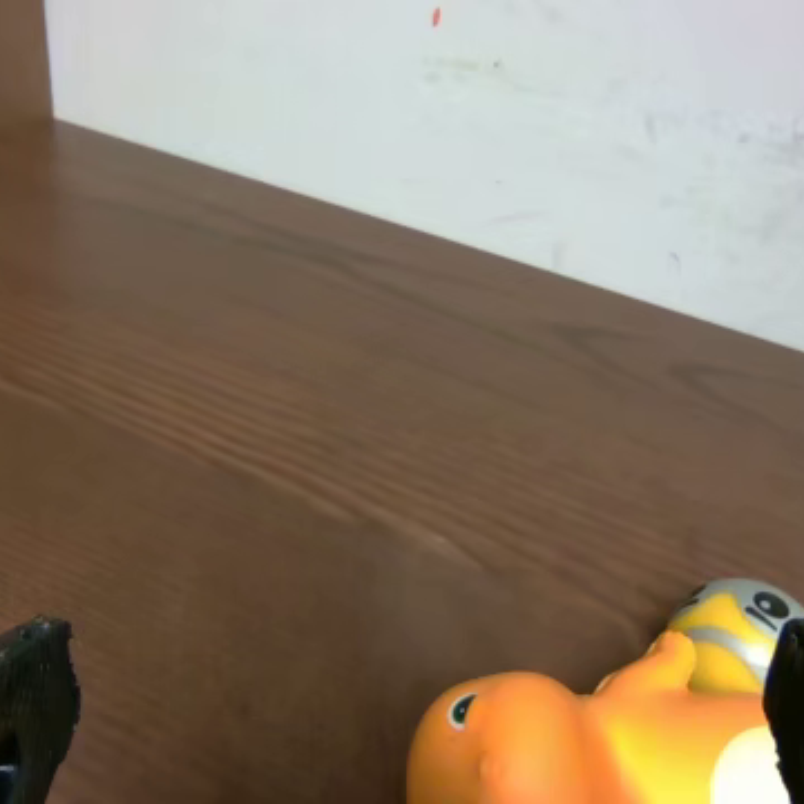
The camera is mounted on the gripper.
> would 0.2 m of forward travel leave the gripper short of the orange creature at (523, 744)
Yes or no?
No.
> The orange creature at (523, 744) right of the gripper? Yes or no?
Yes.
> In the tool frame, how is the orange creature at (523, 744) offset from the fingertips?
0.031 m to the right, 0.097 m down and 0.065 m forward.
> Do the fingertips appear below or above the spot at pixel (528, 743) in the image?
Above.
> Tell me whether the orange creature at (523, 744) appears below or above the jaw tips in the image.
Below.
